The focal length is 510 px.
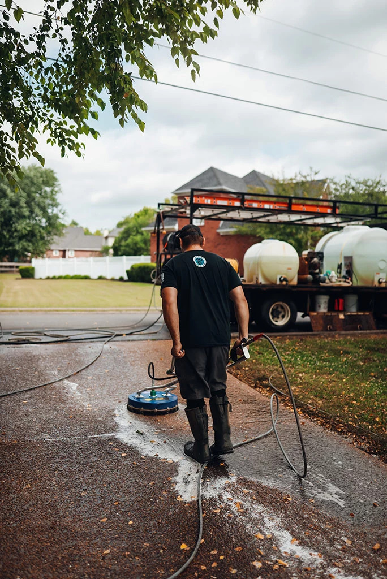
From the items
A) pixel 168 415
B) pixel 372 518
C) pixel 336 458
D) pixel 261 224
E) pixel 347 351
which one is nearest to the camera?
pixel 372 518

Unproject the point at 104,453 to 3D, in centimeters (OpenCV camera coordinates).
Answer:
(-80, 148, 463)

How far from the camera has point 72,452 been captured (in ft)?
15.3

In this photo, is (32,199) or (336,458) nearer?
(336,458)

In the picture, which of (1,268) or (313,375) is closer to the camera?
(313,375)

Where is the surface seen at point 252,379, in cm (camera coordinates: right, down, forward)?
(92, 139, 799)

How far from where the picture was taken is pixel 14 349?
9.70m

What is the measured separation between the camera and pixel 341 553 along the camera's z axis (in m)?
3.09

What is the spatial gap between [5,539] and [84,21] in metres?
5.77

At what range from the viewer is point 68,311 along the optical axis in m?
17.7

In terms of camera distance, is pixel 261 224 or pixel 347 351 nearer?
pixel 347 351

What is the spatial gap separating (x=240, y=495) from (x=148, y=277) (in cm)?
3752

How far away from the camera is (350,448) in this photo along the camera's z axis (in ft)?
16.3

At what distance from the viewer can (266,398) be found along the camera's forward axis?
269 inches

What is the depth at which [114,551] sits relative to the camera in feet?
10.0

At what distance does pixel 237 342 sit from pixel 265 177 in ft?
114

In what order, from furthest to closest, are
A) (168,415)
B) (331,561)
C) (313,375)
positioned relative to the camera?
(313,375) → (168,415) → (331,561)

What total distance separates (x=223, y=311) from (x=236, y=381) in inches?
144

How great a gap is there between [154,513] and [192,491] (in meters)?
0.43

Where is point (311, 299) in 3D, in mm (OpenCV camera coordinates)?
(3096, 275, 13492)

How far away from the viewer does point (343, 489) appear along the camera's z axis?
13.2ft

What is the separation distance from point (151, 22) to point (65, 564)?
523cm

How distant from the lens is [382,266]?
46.1ft
